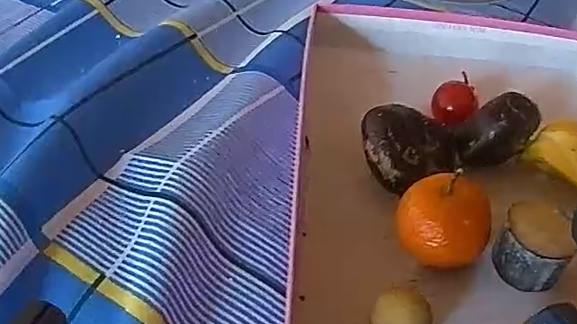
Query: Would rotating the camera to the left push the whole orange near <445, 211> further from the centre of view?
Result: yes
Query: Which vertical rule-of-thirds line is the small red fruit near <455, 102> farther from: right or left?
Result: left
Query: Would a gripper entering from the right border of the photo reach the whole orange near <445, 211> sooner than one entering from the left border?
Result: yes
